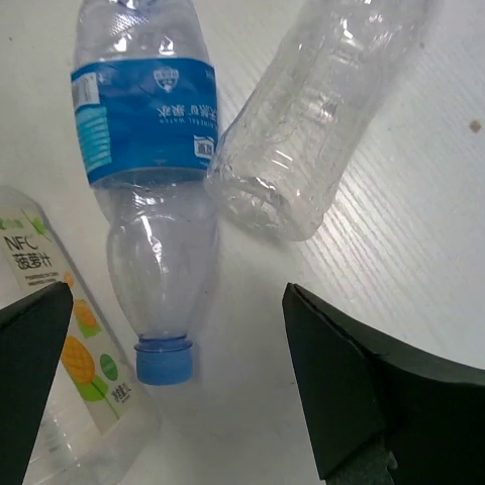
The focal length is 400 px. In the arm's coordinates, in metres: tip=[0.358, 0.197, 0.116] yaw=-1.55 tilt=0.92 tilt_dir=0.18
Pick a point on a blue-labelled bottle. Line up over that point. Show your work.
Blue-labelled bottle: pixel (144, 96)
Spot straight below the gripper: (216, 277)
Gap right in the image ≈ -0.032 m
Gap up in the image ≈ 0.098 m
Image right, in the arm's axes = (cos(yaw), sin(yaw)) = (cos(-1.55), sin(-1.55)) = (0.021, -1.000)
Image up, in the arm's axes = (-sin(yaw), cos(yaw)) = (1.000, 0.021)
Move = gap right × image right + gap up × image up = -0.032 × (0.021, -1.000) + 0.098 × (1.000, 0.021) = (0.097, 0.034) m
New position = tip + move = (0.358, 0.197) + (0.097, 0.034) = (0.455, 0.231) m
Distance to move = √(0.097² + 0.034²) = 0.103 m
Lined up to begin with (within 0.02 m)? 0.103 ≥ 0.02, so no
